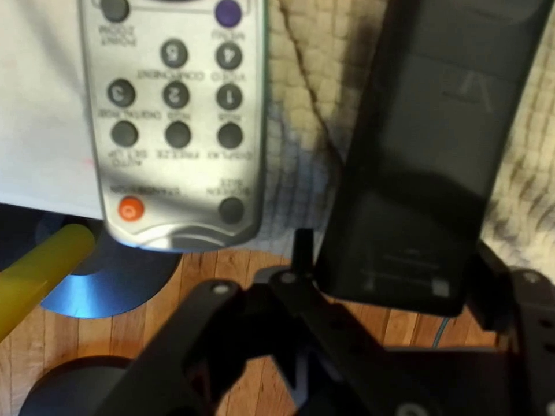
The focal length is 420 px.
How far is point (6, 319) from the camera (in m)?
0.491
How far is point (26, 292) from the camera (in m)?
0.538
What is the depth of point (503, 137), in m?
0.133
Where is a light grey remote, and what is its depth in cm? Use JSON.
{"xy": [175, 52], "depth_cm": 11.5}
